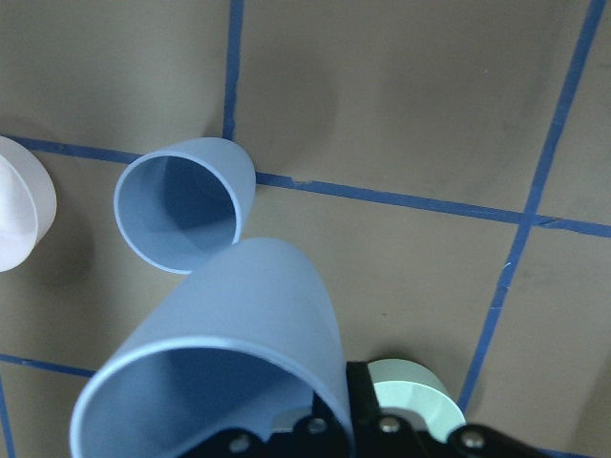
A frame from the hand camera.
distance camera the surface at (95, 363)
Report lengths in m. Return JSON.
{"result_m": 0.443}
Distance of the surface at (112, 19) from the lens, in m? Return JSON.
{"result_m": 0.323}
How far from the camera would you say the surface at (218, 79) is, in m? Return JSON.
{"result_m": 0.330}
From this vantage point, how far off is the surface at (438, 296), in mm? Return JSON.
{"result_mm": 380}
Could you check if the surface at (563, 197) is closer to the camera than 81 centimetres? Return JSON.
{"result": true}
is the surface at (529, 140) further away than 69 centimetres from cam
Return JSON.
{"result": false}
